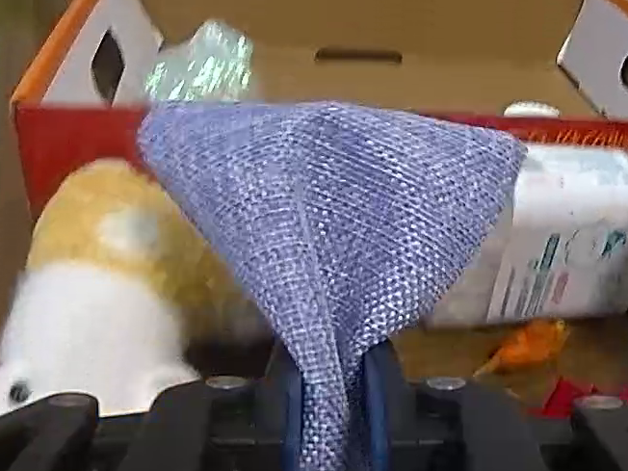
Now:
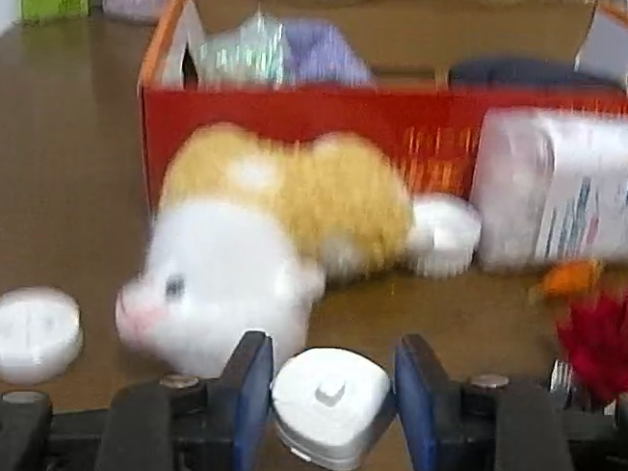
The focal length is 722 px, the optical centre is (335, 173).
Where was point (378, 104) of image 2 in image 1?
hidden
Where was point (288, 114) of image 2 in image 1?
hidden
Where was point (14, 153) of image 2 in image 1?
out of view
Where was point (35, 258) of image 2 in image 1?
out of view
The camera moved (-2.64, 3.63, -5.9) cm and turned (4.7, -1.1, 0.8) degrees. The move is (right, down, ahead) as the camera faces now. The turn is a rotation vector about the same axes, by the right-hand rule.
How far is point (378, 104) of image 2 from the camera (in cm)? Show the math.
Match in image 1: hidden, so can't triangulate
Depth by eye ≈ 31.8 cm
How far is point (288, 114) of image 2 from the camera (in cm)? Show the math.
Match in image 1: hidden, so can't triangulate
Depth by eye ≈ 31.6 cm
